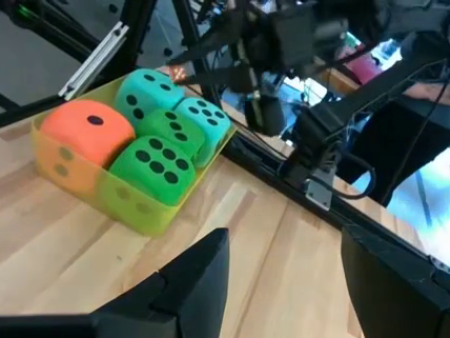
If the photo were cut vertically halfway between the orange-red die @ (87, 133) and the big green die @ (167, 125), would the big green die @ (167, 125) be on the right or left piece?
Right.
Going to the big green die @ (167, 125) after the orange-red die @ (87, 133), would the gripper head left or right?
Right.
